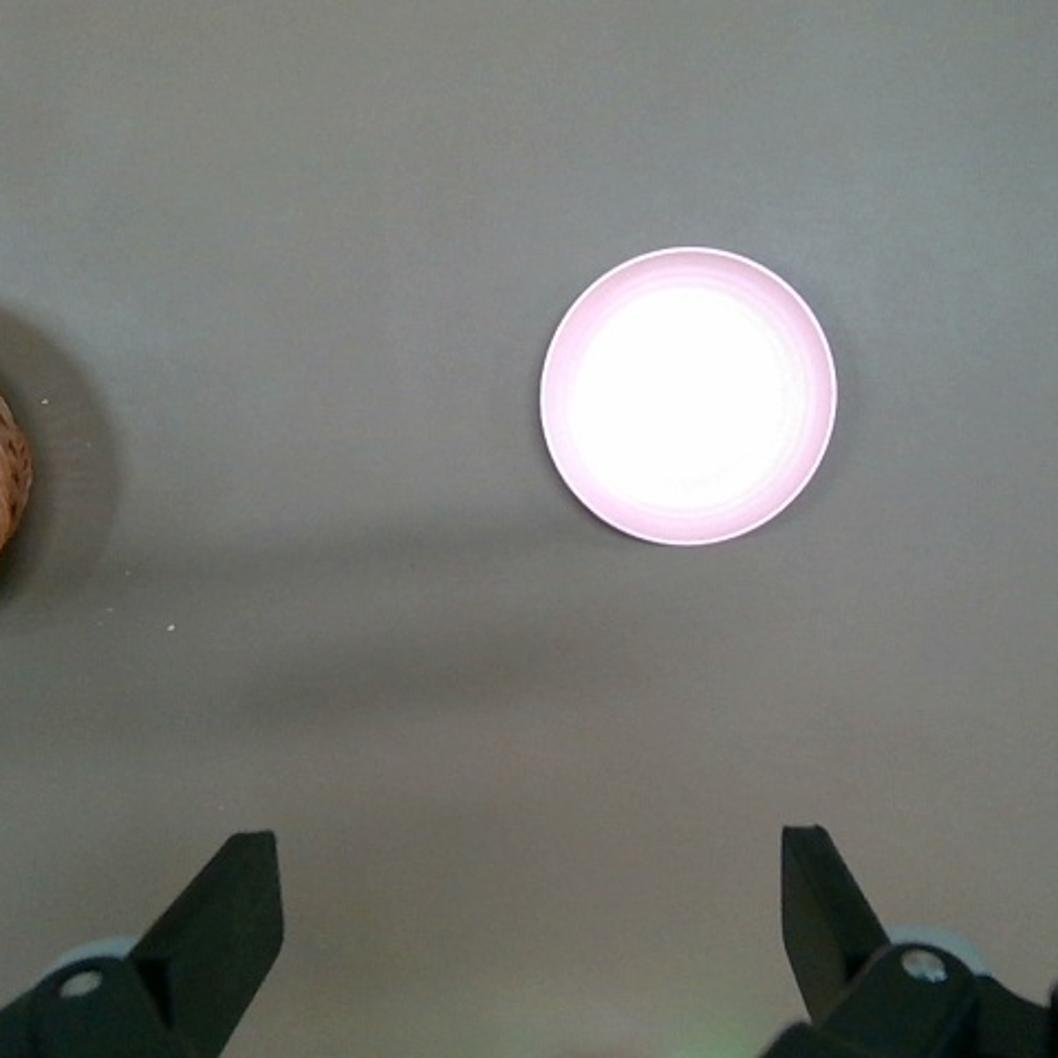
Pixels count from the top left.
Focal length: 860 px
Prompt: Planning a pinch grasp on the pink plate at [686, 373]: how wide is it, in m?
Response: roughly 0.196 meters

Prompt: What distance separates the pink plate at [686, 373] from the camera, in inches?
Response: roughly 22.8 inches

